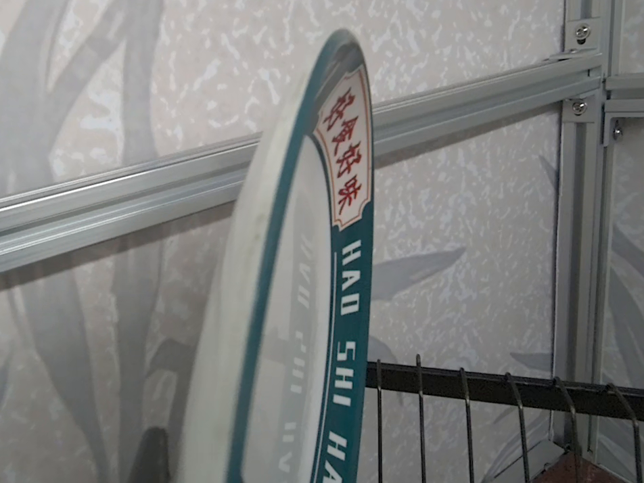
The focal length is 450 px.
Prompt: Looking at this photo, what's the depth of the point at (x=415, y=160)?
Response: ~42.2 cm.

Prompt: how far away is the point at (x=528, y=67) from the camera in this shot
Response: ~46.1 cm.

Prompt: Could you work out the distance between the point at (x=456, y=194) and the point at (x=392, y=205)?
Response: ~7.9 cm.

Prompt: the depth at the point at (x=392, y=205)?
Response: ~41.6 cm.

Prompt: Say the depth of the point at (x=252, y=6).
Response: ~28.9 cm.

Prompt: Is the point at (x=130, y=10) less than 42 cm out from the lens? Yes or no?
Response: Yes.

